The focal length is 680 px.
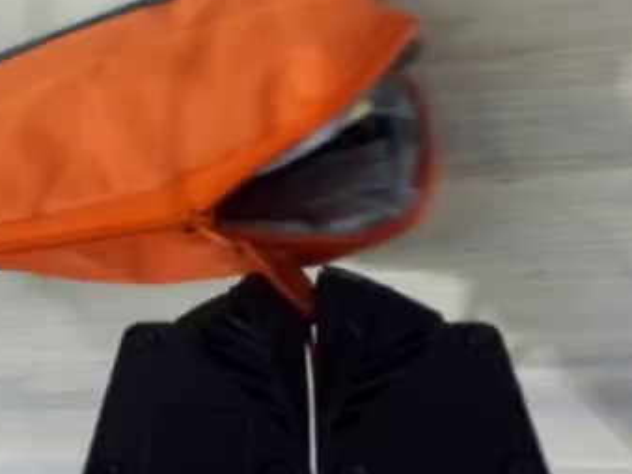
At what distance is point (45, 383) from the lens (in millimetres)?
355

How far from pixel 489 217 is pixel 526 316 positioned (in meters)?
0.048

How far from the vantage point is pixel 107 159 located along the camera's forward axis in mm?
205

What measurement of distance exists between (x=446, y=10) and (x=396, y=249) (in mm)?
97

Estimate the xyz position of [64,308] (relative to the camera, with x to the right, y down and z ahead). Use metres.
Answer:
(-0.123, 0.035, 0.332)

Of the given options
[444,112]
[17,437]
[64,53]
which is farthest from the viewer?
[17,437]

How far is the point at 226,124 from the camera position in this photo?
0.646 feet

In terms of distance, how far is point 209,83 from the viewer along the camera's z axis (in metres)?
0.202

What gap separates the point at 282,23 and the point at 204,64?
2.6cm

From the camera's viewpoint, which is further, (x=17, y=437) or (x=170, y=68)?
(x=17, y=437)

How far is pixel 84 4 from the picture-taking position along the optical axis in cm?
26.5

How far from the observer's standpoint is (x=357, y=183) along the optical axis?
0.216 metres

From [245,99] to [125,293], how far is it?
0.155 m

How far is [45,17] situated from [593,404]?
282 millimetres

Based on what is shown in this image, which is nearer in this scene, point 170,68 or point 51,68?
point 170,68

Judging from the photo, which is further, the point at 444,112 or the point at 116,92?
the point at 444,112

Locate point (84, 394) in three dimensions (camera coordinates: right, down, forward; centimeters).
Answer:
(-12.1, 8.2, 35.4)

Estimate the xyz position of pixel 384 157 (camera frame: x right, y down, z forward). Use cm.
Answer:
(2.2, -2.5, 21.6)

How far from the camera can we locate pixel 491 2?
0.783 ft

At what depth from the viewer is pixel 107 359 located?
0.340m

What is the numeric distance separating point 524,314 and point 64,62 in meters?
0.204

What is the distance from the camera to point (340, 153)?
0.214m

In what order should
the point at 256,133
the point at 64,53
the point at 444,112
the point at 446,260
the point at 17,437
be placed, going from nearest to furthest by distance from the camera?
the point at 256,133, the point at 64,53, the point at 444,112, the point at 446,260, the point at 17,437
